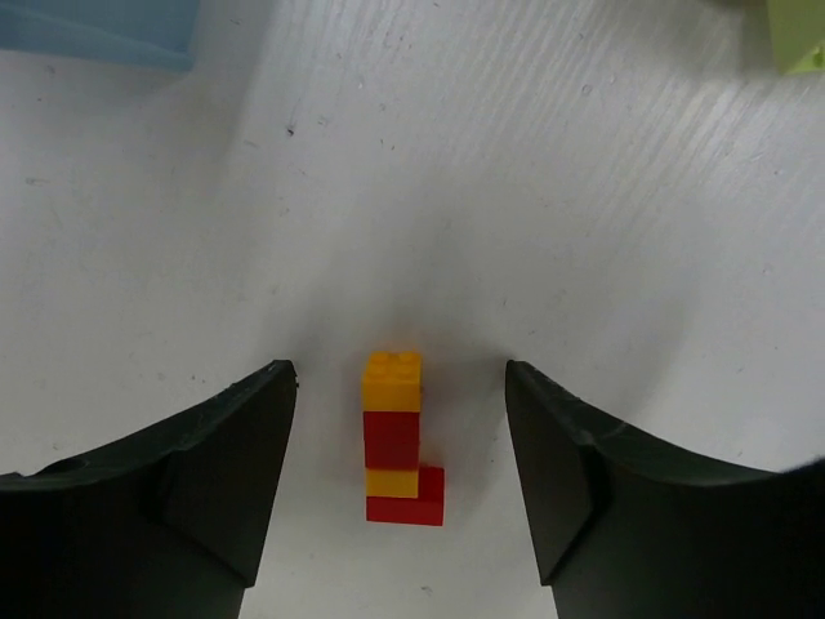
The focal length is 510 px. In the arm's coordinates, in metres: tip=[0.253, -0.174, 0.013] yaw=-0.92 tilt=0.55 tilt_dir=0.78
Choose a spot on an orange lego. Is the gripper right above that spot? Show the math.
Orange lego: at (391, 383)
Spot straight below the gripper: (396, 371)
Gap right in the picture ≈ 0.000 m
Gap up in the picture ≈ 0.004 m
Picture right, in the arm's axes = (cos(yaw), sin(yaw)) = (cos(-0.92), sin(-0.92)) = (0.606, -0.796)
Picture up, in the arm's axes = (-sin(yaw), cos(yaw)) = (0.796, 0.606)
Move = gap right · picture right + gap up · picture up = 0.000 · (0.606, -0.796) + 0.004 · (0.796, 0.606) = (0.003, 0.002) m
New position = tip + move = (0.253, -0.174) + (0.003, 0.002) = (0.256, -0.172) m
Length of the move = √(0.003² + 0.002²) = 0.004 m
Lined up (within 0.02 m)? 0.004 < 0.02, so yes
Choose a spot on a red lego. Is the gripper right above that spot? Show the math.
Red lego: at (391, 432)
Spot straight below the gripper: (396, 371)
Gap right in the picture ≈ 0.000 m
Gap up in the picture ≈ -0.012 m
Picture right, in the arm's axes = (cos(yaw), sin(yaw)) = (cos(-0.92), sin(-0.92)) = (0.606, -0.796)
Picture up, in the arm's axes = (-sin(yaw), cos(yaw)) = (0.796, 0.606)
Move = gap right · picture right + gap up · picture up = 0.000 · (0.606, -0.796) + (-0.012) · (0.796, 0.606) = (-0.010, -0.007) m
New position = tip + move = (0.253, -0.174) + (-0.010, -0.007) = (0.243, -0.181) m
Length of the move = √((-0.010)² + (-0.007)²) = 0.012 m
Lined up (within 0.02 m)? 0.012 < 0.02, so yes
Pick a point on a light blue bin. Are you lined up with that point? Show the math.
Light blue bin: at (112, 31)
Spot straight below the gripper: (396, 371)
Gap right in the picture ≈ -0.048 m
Gap up in the picture ≈ 0.086 m
Picture right, in the arm's axes = (cos(yaw), sin(yaw)) = (cos(-0.92), sin(-0.92)) = (0.606, -0.796)
Picture up, in the arm's axes = (-sin(yaw), cos(yaw)) = (0.796, 0.606)
Move = gap right · picture right + gap up · picture up = -0.048 · (0.606, -0.796) + 0.086 · (0.796, 0.606) = (0.039, 0.090) m
New position = tip + move = (0.253, -0.174) + (0.039, 0.090) = (0.292, -0.084) m
Length of the move = √(0.039² + 0.090²) = 0.098 m
Lined up (within 0.02 m)? 0.098 ≥ 0.02, so no
